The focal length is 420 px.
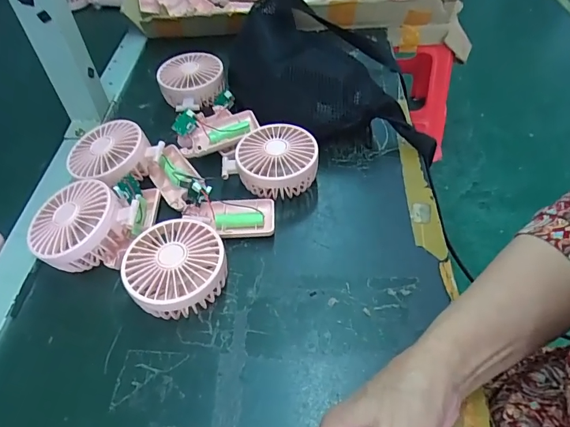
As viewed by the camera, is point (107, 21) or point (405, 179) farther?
point (107, 21)

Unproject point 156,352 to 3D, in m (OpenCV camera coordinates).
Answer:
(-0.107, 0.116, 0.347)

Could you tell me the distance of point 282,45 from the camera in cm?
52.6

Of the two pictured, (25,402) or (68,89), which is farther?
(68,89)

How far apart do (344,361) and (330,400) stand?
0.104 ft

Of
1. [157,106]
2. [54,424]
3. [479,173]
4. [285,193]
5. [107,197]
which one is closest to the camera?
[54,424]

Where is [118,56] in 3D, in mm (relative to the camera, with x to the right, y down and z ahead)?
(-264, -249, 658)

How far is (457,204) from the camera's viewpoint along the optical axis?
1.518 m

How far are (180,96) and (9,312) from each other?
312 mm

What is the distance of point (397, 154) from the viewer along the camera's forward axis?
49.1 centimetres

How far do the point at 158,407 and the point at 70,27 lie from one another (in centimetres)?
41.8

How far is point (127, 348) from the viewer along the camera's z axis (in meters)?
0.350

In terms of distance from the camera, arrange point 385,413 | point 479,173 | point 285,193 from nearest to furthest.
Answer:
point 385,413 → point 285,193 → point 479,173

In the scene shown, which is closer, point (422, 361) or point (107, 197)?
point (422, 361)

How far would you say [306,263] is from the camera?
393 millimetres

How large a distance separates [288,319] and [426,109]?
130.0 cm

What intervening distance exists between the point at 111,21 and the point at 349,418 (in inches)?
34.61

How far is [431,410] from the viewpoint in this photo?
239mm

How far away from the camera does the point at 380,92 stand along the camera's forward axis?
46.9 cm

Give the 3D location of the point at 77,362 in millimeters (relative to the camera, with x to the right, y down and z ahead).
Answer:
(-172, 123, 344)

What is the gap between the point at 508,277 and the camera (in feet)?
0.997

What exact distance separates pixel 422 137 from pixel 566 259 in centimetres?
22.7

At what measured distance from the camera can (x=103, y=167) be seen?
433 mm
